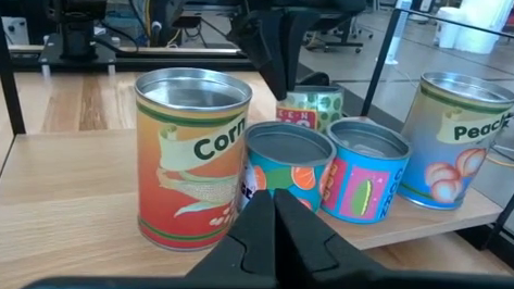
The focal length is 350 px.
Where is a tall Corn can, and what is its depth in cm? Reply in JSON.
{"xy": [190, 155], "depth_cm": 19.4}
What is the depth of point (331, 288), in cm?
5.6
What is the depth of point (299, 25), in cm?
31.8
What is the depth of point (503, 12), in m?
4.298
